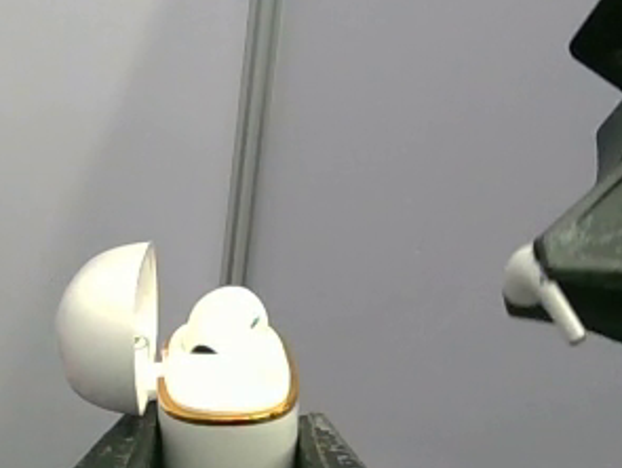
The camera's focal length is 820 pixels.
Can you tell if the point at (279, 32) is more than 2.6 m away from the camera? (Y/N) N.
